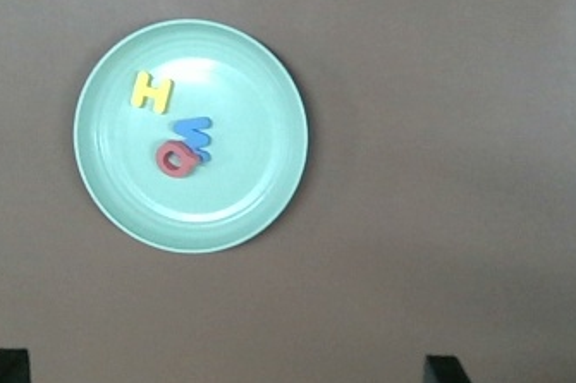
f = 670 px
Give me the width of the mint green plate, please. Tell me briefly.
Around 19.9 centimeters, I'd say.

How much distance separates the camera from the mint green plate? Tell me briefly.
57.9 centimeters.

